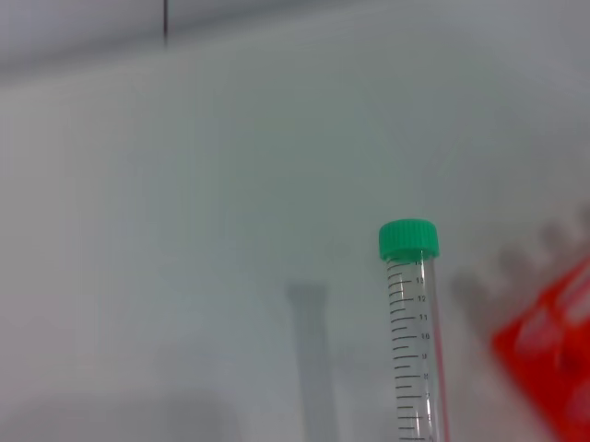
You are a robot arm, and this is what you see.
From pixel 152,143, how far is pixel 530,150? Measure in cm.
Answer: Approximately 25.0 centimetres.
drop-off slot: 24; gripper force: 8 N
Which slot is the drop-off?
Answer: The drop-off slot is 24.
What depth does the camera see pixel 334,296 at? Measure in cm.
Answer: Approximately 29.7 centimetres.
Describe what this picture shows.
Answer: A clear graduated tube with a green screw cap is on a pale surface, with part of a blurry red object at the right edge.
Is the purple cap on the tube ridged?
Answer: The cap is green, not purple, and it's ridged.
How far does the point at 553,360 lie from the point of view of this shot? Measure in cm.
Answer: Approximately 28.2 centimetres.
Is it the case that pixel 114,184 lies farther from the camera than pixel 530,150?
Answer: Nope.
